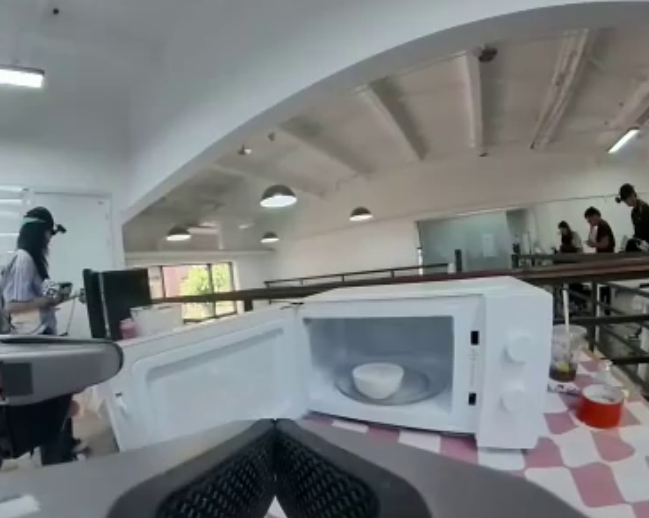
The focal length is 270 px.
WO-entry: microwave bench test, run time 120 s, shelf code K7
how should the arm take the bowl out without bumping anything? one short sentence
Grip the bowl gently by its rim, lift it slightly, and pull it straight out, keeping clear of the microwave's door and walls.

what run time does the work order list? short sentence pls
The work order lists a run time of 120 s.

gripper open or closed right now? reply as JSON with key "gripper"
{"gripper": "closed"}

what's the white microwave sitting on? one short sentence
The microwave is on a table with a pink and white checkered cloth.

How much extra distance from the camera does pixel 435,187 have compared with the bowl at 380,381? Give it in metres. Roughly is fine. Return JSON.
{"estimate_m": 5.3}

